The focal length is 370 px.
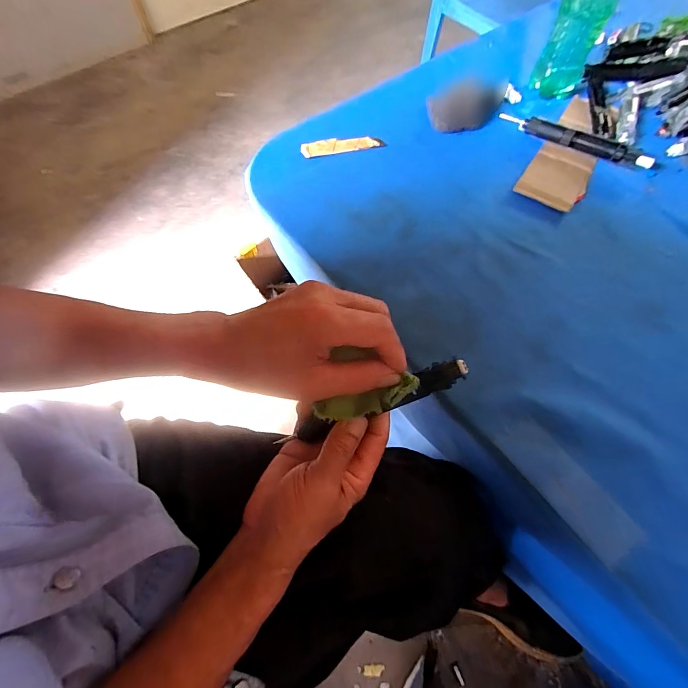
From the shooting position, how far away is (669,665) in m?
0.28

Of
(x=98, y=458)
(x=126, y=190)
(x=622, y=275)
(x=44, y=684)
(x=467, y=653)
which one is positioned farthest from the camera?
(x=126, y=190)

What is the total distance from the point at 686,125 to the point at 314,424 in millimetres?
586

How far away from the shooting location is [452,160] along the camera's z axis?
0.47 metres

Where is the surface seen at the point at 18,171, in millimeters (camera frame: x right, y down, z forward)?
(-1214, -643, 1365)

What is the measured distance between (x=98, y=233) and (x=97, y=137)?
51.8 centimetres

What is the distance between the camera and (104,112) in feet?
4.95

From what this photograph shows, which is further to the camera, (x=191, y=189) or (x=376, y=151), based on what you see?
(x=191, y=189)

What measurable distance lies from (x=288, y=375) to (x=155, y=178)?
143.6cm

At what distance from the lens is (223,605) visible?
246mm

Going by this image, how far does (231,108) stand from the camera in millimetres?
1539

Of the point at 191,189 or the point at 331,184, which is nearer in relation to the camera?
the point at 331,184

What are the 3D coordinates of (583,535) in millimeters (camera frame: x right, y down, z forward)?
(180, 144, 274)

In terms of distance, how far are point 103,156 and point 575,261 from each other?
1.69 m

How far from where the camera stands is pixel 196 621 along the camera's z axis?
243 millimetres

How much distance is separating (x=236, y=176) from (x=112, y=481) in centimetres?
131.7

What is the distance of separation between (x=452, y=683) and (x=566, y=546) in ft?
2.13

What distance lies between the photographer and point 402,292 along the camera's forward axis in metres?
0.38

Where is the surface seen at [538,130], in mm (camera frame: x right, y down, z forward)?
(249, -273, 468)

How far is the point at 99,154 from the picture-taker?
1.42 meters

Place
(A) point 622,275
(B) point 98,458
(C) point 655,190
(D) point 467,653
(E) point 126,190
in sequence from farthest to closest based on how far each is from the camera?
(E) point 126,190 > (D) point 467,653 > (C) point 655,190 > (A) point 622,275 > (B) point 98,458

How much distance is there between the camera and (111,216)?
1275mm

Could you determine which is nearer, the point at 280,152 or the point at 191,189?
the point at 280,152
